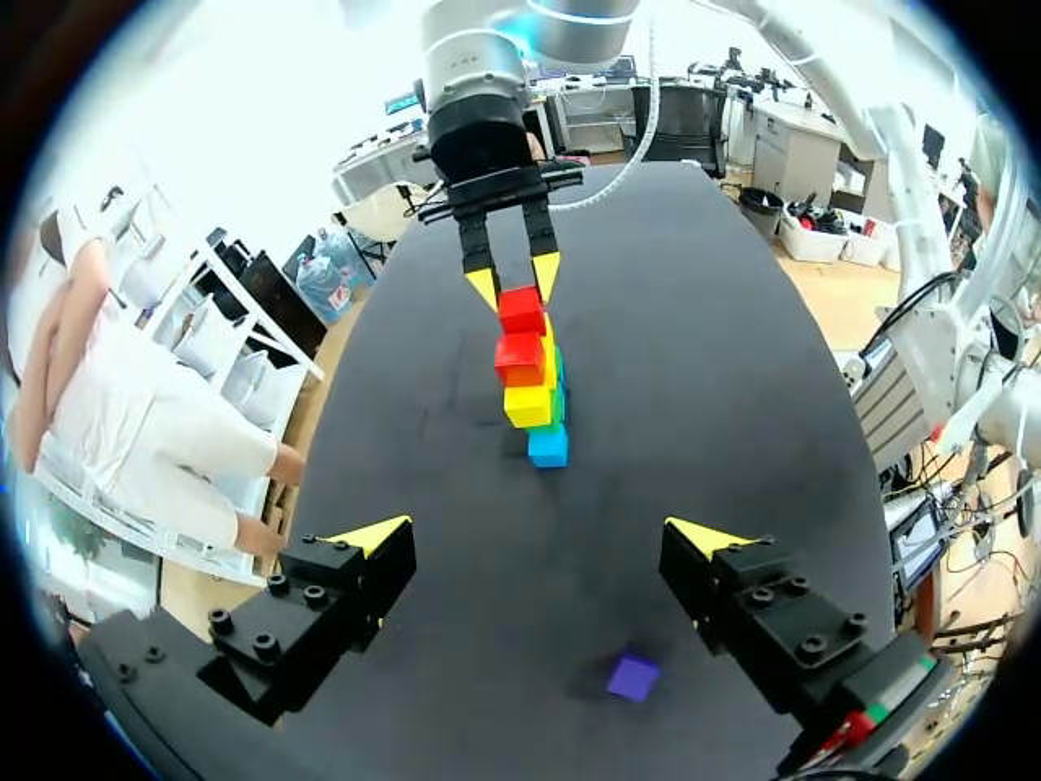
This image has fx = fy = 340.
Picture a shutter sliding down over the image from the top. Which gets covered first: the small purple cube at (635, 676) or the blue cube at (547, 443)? the blue cube
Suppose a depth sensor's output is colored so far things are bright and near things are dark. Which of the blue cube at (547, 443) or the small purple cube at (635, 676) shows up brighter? the blue cube
